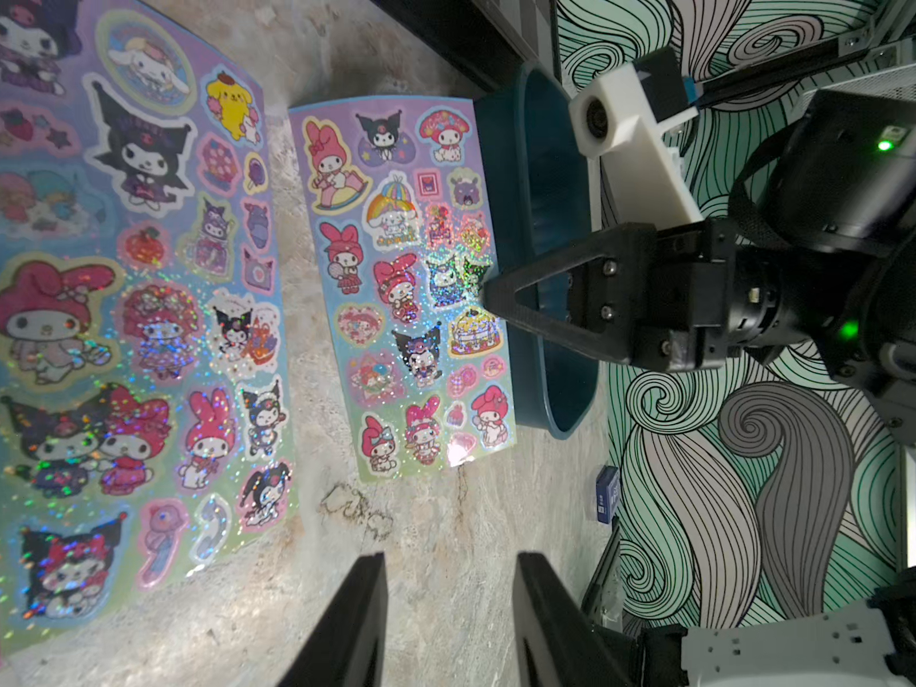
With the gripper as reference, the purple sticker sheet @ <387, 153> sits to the left.
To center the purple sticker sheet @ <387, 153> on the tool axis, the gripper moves 1.1 inches to the left and 3.3 inches up.
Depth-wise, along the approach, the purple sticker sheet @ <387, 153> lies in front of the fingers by 5.1 inches.
